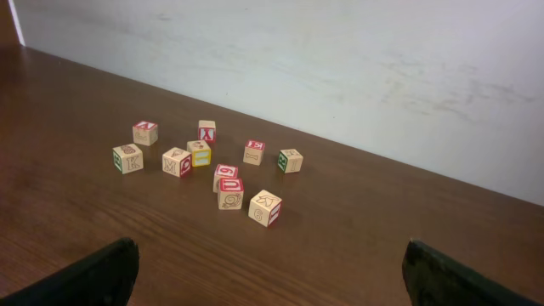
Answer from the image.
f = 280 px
<question>Looking at the gripper, is the pale block at <127, 153> off to its left or its right?
(a) right (b) left</question>
<answer>b</answer>
<question>By how much should the gripper move forward to bring its tips level with the pale block at <127, 153>?
(a) 28.0 centimeters (b) 61.1 centimeters</question>
<answer>a</answer>
